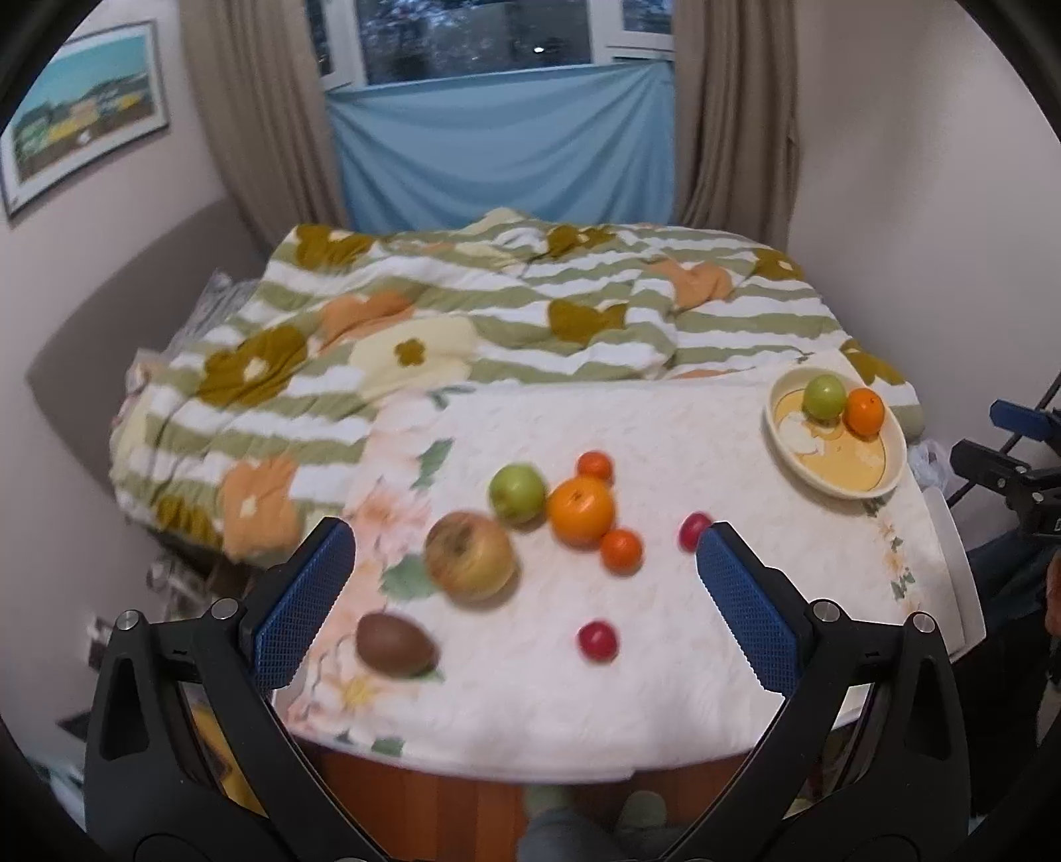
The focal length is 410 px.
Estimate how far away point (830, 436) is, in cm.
38.1
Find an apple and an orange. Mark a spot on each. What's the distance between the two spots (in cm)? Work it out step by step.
Apple: at (517, 489), depth: about 34.1 cm
Orange: at (580, 507), depth: about 32.2 cm
Gap across the image: about 5.3 cm
Depth gap = 34.1 - 32.2 = 1.9 cm
Total distance = sqrt(gap across the image^2 + depth gap^2) = sqrt(5.3^2 + 1.9^2) = 5.6 cm
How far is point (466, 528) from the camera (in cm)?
29.8
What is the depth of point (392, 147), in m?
1.289
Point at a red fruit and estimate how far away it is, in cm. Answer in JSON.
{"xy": [598, 642], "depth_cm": 26.0}
